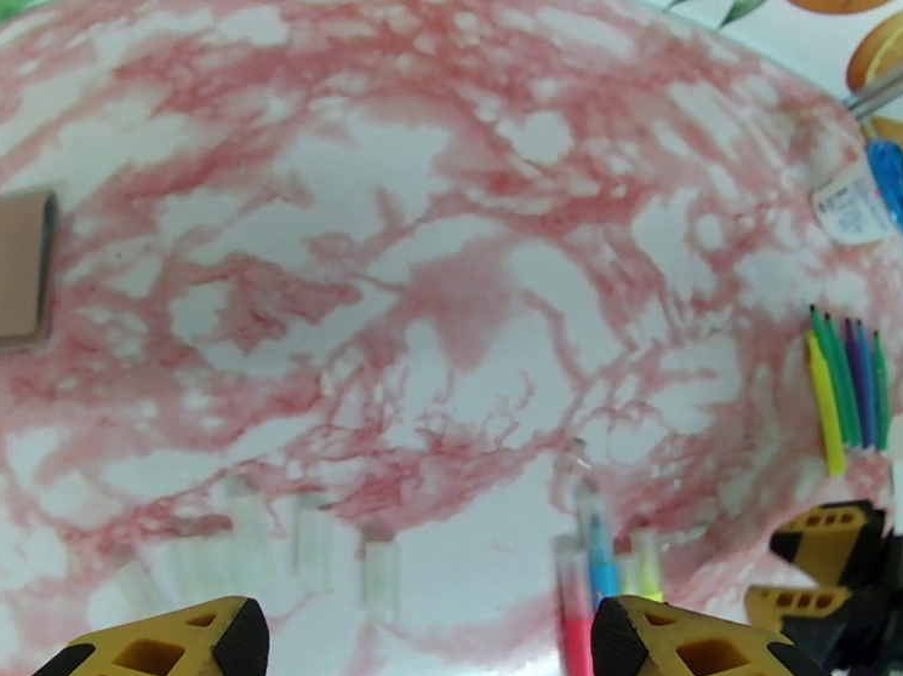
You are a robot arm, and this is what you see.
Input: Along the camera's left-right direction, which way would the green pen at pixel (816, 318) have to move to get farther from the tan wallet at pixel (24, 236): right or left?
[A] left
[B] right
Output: [B] right
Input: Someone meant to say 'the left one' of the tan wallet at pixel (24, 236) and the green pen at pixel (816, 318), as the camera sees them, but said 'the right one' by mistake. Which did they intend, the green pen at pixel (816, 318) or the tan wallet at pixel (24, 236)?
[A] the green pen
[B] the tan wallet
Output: [B] the tan wallet
